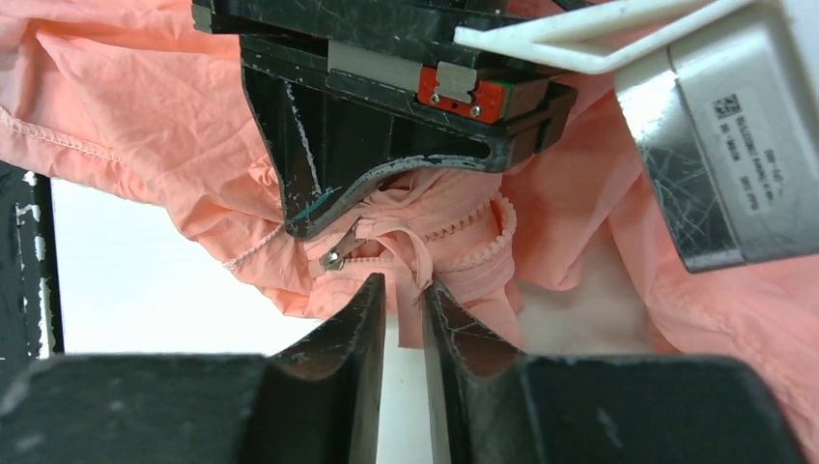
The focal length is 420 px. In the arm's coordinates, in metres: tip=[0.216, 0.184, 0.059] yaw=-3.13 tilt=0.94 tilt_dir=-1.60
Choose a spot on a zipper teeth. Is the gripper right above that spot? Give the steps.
Zipper teeth: pixel (473, 260)
Spot straight below the gripper: (402, 279)
Gap right in the picture ≈ 0.024 m
Gap up in the picture ≈ 0.008 m
Picture right, in the arm's axes = (cos(yaw), sin(yaw)) = (cos(-3.13), sin(-3.13)) = (-1.000, -0.012)
Picture up, in the arm's axes = (-sin(yaw), cos(yaw)) = (0.012, -1.000)
Move = gap right * picture right + gap up * picture up = 0.024 * (-1.000, -0.012) + 0.008 * (0.012, -1.000) = (-0.024, -0.008) m
Target = tip + move = (0.216, 0.184) + (-0.024, -0.008) = (0.192, 0.176) m
Length of the move = sqrt((-0.024)^2 + (-0.008)^2) = 0.025 m
Lined up (within 0.02 m)? 0.025 >= 0.02, so no
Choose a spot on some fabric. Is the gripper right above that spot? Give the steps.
Fabric: pixel (127, 121)
Spot straight below the gripper: (402, 279)
Gap right in the picture ≈ -0.113 m
Gap up in the picture ≈ 0.063 m
Picture right, in the arm's axes = (cos(yaw), sin(yaw)) = (cos(-3.13), sin(-3.13)) = (-1.000, -0.012)
Picture up, in the arm's axes = (-sin(yaw), cos(yaw)) = (0.012, -1.000)
Move = gap right * picture right + gap up * picture up = -0.113 * (-1.000, -0.012) + 0.063 * (0.012, -1.000) = (0.114, -0.062) m
Target = tip + move = (0.216, 0.184) + (0.114, -0.062) = (0.330, 0.122) m
Length of the move = sqrt(0.114^2 + (-0.062)^2) = 0.130 m
Lined up (within 0.02 m)? 0.130 >= 0.02, so no
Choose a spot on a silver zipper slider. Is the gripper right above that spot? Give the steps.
Silver zipper slider: pixel (331, 260)
Spot straight below the gripper: (402, 279)
Gap right in the picture ≈ -0.029 m
Gap up in the picture ≈ 0.007 m
Picture right, in the arm's axes = (cos(yaw), sin(yaw)) = (cos(-3.13), sin(-3.13)) = (-1.000, -0.012)
Picture up, in the arm's axes = (-sin(yaw), cos(yaw)) = (0.012, -1.000)
Move = gap right * picture right + gap up * picture up = -0.029 * (-1.000, -0.012) + 0.007 * (0.012, -1.000) = (0.029, -0.007) m
Target = tip + move = (0.216, 0.184) + (0.029, -0.007) = (0.245, 0.177) m
Length of the move = sqrt(0.029^2 + (-0.007)^2) = 0.030 m
Lined up (within 0.02 m)? 0.030 >= 0.02, so no
